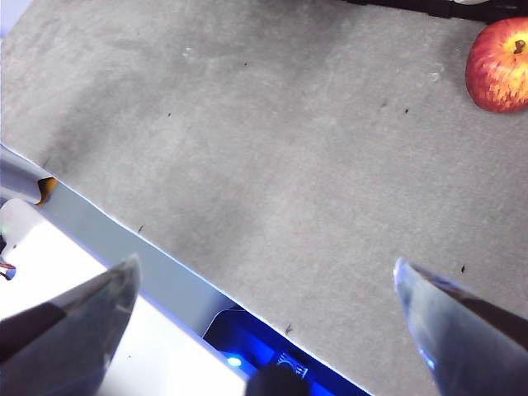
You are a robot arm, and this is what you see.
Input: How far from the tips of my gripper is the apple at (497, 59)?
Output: 28.7 cm
